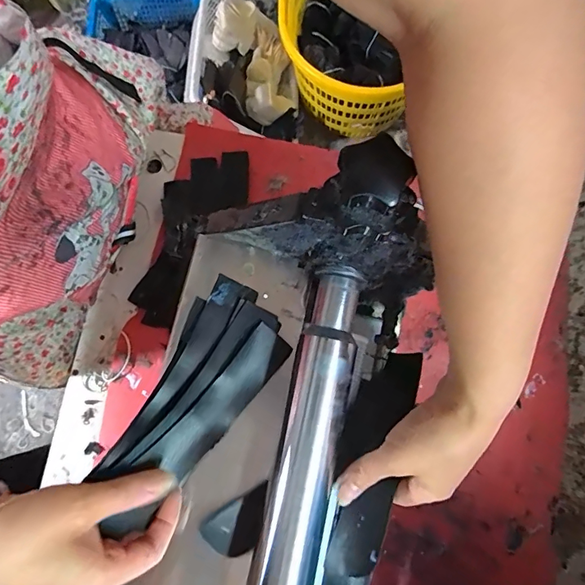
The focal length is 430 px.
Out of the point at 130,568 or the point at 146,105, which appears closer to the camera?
the point at 130,568

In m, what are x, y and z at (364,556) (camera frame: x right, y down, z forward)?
(0.054, 0.199, 0.325)

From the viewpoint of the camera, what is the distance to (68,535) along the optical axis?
24.6 cm

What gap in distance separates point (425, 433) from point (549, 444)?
355 mm

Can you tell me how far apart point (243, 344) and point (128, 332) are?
238 mm

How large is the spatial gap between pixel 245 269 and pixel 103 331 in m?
0.278

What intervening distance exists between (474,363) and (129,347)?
399 mm

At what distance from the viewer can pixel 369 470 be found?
0.279 metres

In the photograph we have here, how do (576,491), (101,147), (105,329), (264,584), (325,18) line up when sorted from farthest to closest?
(325,18) → (576,491) → (105,329) → (101,147) → (264,584)

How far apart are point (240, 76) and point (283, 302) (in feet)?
3.837

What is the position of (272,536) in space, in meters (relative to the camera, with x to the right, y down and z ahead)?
(-0.013, 0.163, 0.288)

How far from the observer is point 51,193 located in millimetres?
329

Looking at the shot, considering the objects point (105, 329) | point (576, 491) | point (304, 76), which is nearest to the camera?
point (105, 329)

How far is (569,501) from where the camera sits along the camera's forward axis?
2.406 ft

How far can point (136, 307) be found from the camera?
1.767ft

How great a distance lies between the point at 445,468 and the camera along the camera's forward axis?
0.838ft

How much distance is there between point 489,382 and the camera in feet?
0.731

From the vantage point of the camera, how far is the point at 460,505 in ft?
1.544

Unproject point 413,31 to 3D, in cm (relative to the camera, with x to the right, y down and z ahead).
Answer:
(4.4, -9.6, 15.8)

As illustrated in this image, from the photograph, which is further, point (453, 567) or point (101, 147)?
point (453, 567)

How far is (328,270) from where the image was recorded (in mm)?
305

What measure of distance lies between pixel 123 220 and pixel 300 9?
1.229 m
